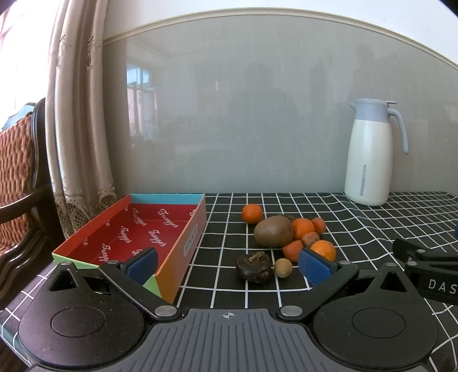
Quick one: depth of the small tan longan? Answer in a sentence. -> In this image, the depth of the small tan longan is roughly 10.0 inches.
Which lies at the greater depth: the empty red-lined box or the dark wrinkled fruit? Answer in a sentence. -> Of the pair the empty red-lined box and the dark wrinkled fruit, the one farther out is the empty red-lined box.
Give your best guess for how wide the dark wrinkled fruit is. Answer in a sentence. -> Edge to edge, the dark wrinkled fruit spans 1.7 inches.
How far away from the viewer does the brown kiwi sit? Answer in a sentence. -> The brown kiwi lies at roughly 12.0 inches from the camera.
